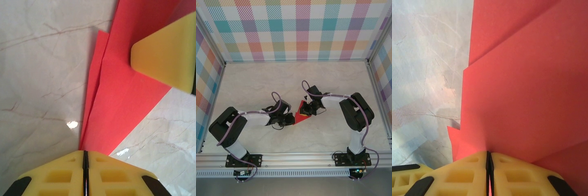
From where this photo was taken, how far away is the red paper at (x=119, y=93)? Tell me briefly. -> Maybe 104 millimeters.
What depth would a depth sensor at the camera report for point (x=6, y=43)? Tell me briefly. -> About 58 millimeters from the camera.
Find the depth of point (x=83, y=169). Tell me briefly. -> It's about 72 millimeters away.
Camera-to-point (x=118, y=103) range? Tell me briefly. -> About 106 millimeters from the camera.
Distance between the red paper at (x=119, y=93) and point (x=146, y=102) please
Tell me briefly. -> Somewhere around 32 millimeters.
